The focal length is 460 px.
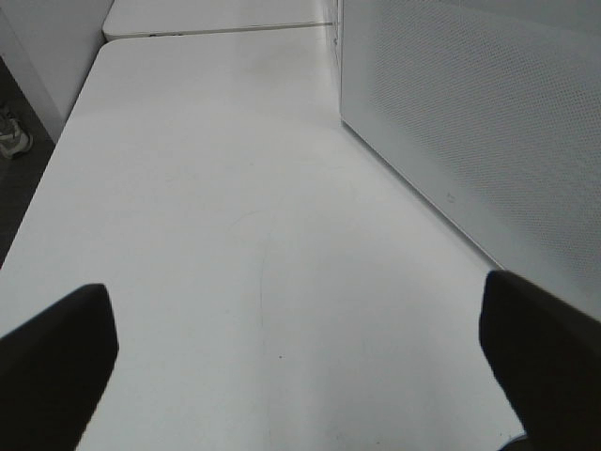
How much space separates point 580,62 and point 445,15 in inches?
4.12

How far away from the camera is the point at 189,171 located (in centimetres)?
51.7

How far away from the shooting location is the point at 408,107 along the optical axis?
418mm

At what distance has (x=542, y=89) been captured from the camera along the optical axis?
0.953 ft

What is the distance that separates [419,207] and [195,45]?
1.379 ft

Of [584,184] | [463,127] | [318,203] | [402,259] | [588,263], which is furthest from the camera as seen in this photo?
[318,203]

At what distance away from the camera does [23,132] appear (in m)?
1.634

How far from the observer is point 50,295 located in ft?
1.396

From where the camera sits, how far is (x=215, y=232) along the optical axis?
1.510 feet

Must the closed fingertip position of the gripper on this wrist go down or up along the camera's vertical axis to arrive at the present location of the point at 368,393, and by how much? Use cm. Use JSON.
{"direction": "down", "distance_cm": 11.1}

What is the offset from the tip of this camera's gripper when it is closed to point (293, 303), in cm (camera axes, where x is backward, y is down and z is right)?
(-28.5, 5.4, -0.5)

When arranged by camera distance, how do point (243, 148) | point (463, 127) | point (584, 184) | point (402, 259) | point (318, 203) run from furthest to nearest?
point (243, 148) > point (318, 203) > point (402, 259) > point (463, 127) > point (584, 184)

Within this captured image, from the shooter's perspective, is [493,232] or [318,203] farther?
[318,203]

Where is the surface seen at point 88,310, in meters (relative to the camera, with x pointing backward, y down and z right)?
(-0.107, 0.024, -0.048)

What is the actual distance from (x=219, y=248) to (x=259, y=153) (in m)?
0.133

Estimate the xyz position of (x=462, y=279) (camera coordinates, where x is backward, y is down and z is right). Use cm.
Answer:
(-40.9, 6.5, 14.4)

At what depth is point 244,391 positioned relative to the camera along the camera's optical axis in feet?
1.181

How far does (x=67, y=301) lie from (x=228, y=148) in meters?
0.439

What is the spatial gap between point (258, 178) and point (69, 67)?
30.9 cm

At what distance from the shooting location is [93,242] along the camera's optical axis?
461 millimetres

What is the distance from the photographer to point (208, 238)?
1.496 ft

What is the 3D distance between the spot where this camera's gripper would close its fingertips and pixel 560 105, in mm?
246

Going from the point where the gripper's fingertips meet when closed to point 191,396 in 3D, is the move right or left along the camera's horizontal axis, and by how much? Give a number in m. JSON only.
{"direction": "left", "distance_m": 0.083}

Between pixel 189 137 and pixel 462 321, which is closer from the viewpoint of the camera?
pixel 462 321

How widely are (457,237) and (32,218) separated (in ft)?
1.409

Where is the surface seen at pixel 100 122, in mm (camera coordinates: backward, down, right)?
(-581, -102, -246)
